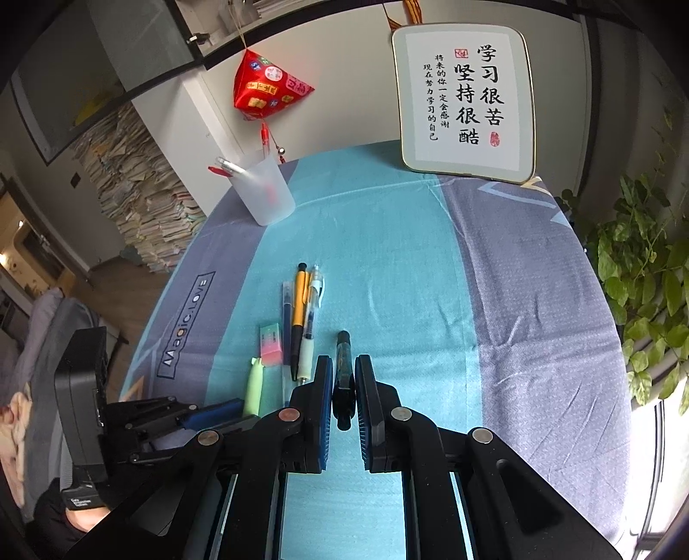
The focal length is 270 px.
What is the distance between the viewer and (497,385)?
0.534ft

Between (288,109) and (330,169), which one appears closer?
(330,169)

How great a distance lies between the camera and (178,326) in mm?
305

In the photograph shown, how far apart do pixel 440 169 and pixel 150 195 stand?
1.238m

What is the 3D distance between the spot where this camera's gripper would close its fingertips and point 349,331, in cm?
10.1

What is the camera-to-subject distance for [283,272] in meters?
0.301

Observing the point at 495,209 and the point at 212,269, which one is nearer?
the point at 495,209

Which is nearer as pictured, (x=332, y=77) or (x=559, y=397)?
(x=559, y=397)

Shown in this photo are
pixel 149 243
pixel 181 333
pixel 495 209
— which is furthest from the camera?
pixel 149 243

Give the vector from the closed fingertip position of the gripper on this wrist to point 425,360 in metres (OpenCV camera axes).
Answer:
(0.062, 0.014, 0.063)

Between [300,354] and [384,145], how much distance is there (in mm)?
404

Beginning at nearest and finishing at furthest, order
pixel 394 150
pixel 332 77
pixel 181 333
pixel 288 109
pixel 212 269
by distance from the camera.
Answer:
pixel 181 333 → pixel 212 269 → pixel 394 150 → pixel 332 77 → pixel 288 109

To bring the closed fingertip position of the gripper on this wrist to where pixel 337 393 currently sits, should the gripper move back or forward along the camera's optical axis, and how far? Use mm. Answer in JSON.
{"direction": "back", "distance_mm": 24}

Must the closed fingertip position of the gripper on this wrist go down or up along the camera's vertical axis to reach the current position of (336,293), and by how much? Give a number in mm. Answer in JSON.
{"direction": "up", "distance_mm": 38}

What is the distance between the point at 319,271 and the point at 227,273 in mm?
142

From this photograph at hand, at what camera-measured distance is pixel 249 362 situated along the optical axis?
9.45 inches

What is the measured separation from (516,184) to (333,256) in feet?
0.871

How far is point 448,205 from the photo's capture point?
0.287 m

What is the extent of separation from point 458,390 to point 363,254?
168 mm

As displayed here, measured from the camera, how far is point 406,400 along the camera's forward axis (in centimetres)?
18.1

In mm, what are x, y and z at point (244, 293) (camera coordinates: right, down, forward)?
(-116, -1, 300)

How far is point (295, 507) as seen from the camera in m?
0.150

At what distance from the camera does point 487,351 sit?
179 millimetres

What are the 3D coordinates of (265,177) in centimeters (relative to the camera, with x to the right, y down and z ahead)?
(-10.2, -15.6, 31.9)

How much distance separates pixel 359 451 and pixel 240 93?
64.1 centimetres

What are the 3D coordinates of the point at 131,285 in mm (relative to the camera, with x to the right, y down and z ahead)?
(-1624, -70, 1577)

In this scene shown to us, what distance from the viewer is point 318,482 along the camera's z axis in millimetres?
159
